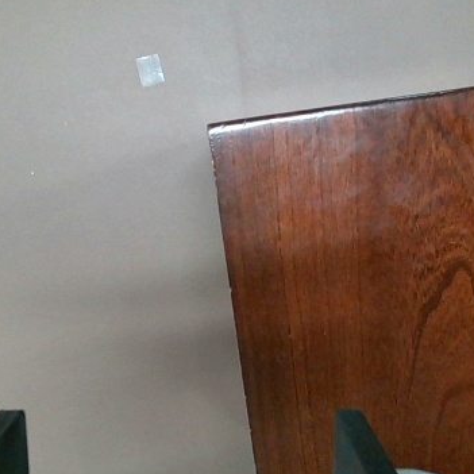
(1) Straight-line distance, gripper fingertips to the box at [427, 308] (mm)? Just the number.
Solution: 248
